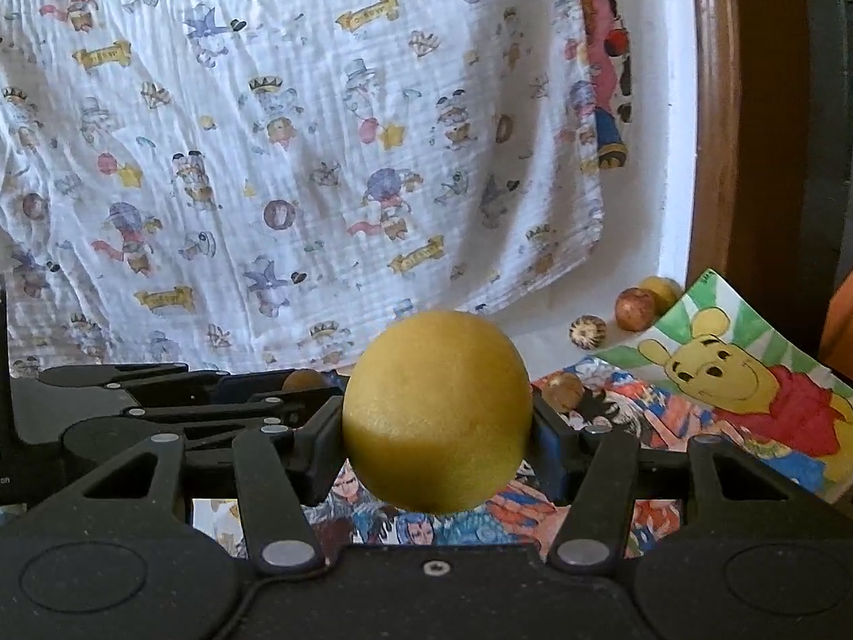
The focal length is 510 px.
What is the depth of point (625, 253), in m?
0.759
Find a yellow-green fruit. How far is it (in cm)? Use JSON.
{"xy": [436, 413], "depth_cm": 10.9}
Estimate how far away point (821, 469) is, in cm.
33.8
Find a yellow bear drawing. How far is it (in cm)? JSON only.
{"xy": [780, 404], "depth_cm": 50.8}
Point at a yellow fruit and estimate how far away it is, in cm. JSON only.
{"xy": [664, 289], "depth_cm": 73.7}
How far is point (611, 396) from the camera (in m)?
0.576
